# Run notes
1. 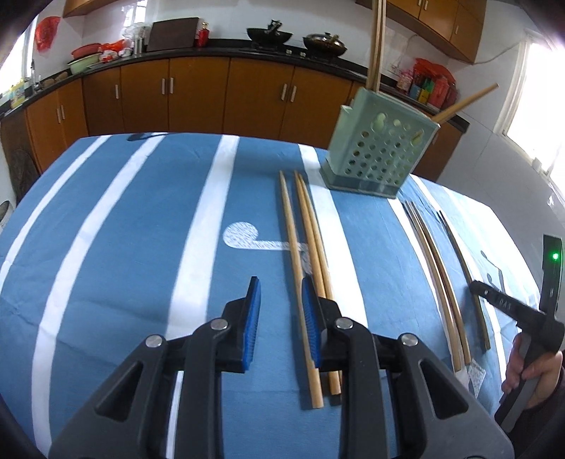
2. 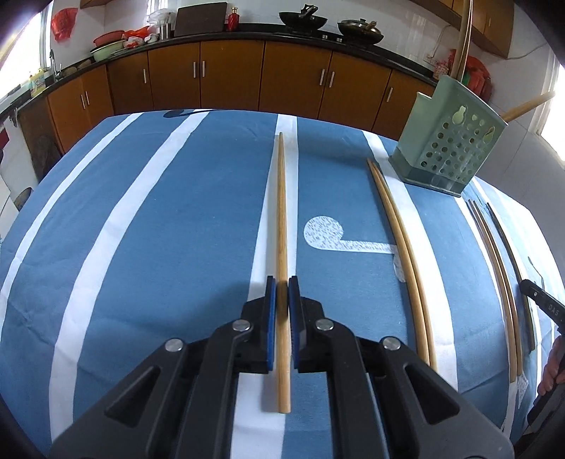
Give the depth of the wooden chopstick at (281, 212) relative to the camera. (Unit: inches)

6.4 inches

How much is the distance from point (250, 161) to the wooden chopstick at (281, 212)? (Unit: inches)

3.0 inches

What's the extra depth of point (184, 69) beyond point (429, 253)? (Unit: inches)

30.4 inches

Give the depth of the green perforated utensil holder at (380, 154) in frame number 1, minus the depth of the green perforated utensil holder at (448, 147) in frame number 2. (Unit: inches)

2.6 inches

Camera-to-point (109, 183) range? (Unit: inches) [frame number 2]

6.4 inches

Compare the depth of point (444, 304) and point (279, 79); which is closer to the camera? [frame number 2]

point (444, 304)

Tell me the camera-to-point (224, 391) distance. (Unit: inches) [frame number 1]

4.2 inches

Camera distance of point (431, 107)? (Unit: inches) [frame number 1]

51.0 inches

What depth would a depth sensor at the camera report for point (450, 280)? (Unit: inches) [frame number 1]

8.2 inches

